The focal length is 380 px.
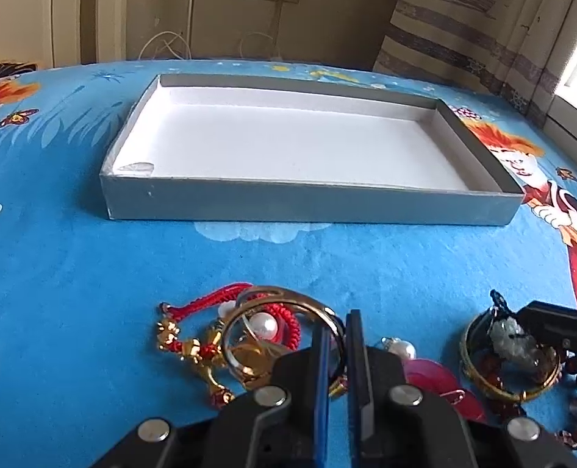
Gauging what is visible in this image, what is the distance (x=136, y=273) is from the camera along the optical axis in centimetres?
19.1

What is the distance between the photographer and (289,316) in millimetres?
175

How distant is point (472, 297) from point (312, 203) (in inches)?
4.41

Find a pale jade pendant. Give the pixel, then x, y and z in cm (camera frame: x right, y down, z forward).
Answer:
(507,336), at (10.9, 5.3, 16.2)

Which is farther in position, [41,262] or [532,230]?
[532,230]

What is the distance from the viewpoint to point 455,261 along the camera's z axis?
227 mm

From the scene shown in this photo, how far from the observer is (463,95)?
0.49 meters

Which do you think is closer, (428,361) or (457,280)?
(428,361)

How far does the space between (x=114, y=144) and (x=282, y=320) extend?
0.15 m

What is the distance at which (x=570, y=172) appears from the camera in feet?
1.22

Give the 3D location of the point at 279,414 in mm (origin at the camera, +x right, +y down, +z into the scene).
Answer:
(-3, 38, 73)

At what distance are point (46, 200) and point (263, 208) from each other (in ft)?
0.51

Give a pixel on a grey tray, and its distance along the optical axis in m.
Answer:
(310, 197), 0.215 m

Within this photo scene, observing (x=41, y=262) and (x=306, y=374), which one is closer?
(x=306, y=374)

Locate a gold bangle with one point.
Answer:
[280, 295]

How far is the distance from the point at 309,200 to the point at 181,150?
0.12 metres

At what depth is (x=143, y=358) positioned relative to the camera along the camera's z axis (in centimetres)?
15.7

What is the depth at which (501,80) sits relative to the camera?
542 mm

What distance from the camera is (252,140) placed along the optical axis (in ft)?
0.97

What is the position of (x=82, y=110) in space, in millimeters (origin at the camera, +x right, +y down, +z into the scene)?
(-203, -116, 311)
